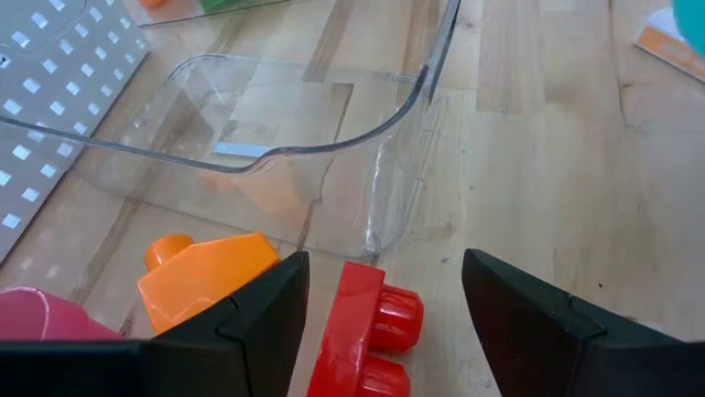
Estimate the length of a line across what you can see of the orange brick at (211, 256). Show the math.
Actual span ≈ 5.8 cm
Endpoints: (141, 298), (249, 234)
Span in the image = √((249 - 141)² + (298 - 234)²) = 126 px
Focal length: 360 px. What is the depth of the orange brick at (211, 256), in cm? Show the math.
Distance = focal length × actual span / span in the image = 360 × 5.8 / 126 = 16.6 cm
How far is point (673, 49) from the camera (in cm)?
22.6
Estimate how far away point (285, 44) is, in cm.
30.5
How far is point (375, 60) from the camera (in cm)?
27.8
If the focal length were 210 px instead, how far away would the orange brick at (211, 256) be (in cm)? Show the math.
Distance = focal length × actual span / span in the image = 210 × 5.8 / 126 = 9.7 cm
